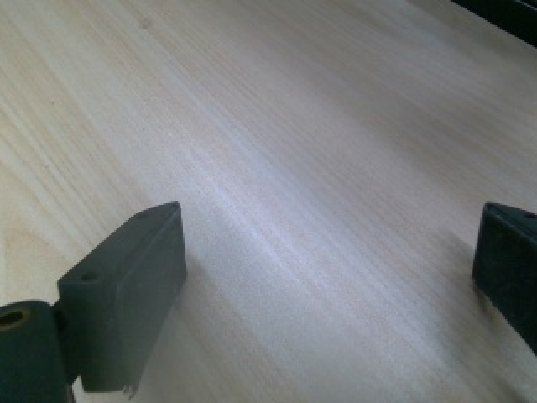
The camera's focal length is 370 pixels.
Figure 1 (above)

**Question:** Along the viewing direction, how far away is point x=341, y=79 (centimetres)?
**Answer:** About 13.7 centimeters

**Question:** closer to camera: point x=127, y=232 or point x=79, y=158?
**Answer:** Point x=127, y=232

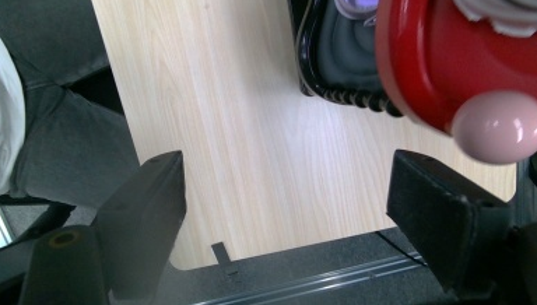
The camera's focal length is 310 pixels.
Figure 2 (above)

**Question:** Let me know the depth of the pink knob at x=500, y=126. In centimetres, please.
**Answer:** About 12.0 centimeters

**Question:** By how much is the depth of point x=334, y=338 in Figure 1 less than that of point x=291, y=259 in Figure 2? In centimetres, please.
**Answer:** 114.8 centimeters

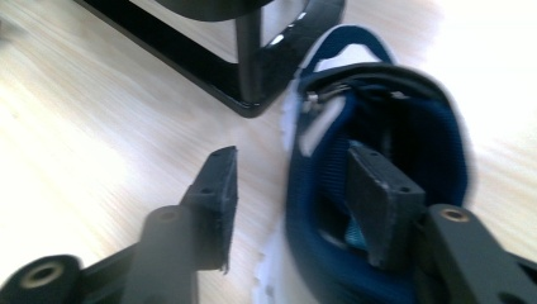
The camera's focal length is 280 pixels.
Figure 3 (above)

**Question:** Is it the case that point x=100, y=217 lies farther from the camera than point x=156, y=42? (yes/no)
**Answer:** No

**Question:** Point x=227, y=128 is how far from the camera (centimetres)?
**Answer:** About 21.1 centimeters

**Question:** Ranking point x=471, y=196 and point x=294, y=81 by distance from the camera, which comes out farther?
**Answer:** Point x=294, y=81

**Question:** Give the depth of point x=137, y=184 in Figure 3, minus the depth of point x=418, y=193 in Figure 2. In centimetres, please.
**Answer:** 10.2 centimeters

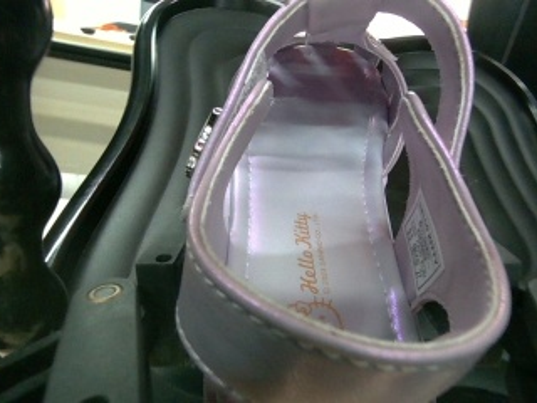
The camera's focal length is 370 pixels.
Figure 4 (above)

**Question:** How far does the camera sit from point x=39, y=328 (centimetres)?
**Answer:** About 6.8 centimeters

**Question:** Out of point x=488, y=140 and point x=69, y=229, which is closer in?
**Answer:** Point x=69, y=229

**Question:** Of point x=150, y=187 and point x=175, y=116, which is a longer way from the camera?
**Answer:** Point x=175, y=116

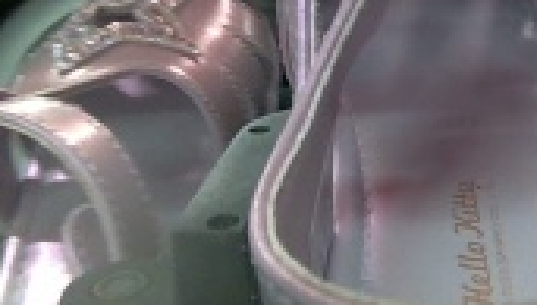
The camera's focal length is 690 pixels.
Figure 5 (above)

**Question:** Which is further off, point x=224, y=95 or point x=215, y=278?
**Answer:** Point x=224, y=95

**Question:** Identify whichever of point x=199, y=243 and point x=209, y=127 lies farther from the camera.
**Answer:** Point x=209, y=127

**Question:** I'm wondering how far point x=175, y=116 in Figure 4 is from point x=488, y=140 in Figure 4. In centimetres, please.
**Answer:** About 20.4 centimeters

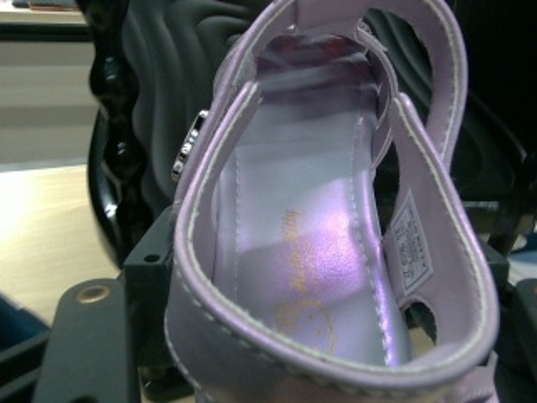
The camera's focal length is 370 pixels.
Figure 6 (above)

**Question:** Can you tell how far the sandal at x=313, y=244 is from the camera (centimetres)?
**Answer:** About 9.9 centimeters

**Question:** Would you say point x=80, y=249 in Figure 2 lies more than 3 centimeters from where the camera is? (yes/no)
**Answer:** Yes

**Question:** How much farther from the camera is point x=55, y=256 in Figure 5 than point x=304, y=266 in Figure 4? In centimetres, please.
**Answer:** 9.1 centimeters

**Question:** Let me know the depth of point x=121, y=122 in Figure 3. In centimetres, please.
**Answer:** About 21.2 centimeters

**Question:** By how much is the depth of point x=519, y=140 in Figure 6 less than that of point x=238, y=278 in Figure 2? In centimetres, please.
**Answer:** 100.2 centimeters

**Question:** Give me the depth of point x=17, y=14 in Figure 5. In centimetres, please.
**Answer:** About 28.5 centimeters

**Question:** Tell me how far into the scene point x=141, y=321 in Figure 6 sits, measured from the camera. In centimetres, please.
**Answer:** About 7.6 centimeters

